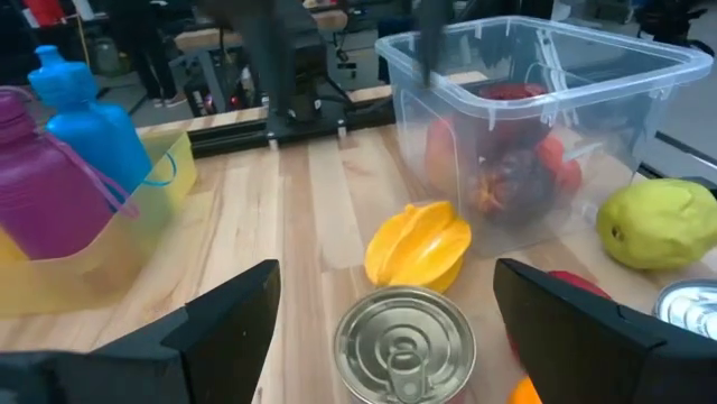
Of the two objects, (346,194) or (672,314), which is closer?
(672,314)

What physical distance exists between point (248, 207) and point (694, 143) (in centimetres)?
252.1

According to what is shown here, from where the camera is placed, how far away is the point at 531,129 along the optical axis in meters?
0.252

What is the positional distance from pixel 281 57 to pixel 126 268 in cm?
26.8

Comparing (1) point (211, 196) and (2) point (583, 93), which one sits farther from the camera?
(1) point (211, 196)

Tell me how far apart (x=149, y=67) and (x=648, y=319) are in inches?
166.62

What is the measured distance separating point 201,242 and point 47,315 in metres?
0.144

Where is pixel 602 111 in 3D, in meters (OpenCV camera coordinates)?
(0.172, -0.067, 0.257)

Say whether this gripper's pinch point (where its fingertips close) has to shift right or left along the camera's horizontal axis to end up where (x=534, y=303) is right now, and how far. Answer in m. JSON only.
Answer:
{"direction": "right", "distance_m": 0.031}

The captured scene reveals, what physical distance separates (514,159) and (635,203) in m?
0.100

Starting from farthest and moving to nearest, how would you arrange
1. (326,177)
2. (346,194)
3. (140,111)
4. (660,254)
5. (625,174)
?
(140,111) → (326,177) → (346,194) → (625,174) → (660,254)

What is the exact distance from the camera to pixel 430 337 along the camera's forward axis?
0.219 m

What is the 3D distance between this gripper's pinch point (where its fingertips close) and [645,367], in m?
0.063

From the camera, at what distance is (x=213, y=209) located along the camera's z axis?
1.449 feet

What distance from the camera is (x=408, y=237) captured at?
27.3cm

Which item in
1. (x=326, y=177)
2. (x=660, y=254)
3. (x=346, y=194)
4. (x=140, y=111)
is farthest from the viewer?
(x=140, y=111)

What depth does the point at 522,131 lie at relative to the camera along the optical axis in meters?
0.252

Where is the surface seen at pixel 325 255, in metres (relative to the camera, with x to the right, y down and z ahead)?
(-0.034, 0.048, 0.352)

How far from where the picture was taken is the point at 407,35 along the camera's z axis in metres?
0.427

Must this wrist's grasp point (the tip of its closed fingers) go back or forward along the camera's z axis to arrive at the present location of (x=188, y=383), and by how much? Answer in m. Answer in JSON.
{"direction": "back", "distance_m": 0.052}

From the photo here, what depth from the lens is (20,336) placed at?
31.2 cm

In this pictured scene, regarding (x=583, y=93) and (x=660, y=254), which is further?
(x=660, y=254)

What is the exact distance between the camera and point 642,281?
285 mm

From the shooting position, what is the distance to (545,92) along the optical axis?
410mm

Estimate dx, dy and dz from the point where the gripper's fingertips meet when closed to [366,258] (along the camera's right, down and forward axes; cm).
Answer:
(-0.5, 2.3, 17.9)

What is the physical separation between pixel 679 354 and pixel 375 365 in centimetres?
17.5

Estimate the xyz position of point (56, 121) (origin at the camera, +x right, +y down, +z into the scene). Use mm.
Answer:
(-274, -75, 323)
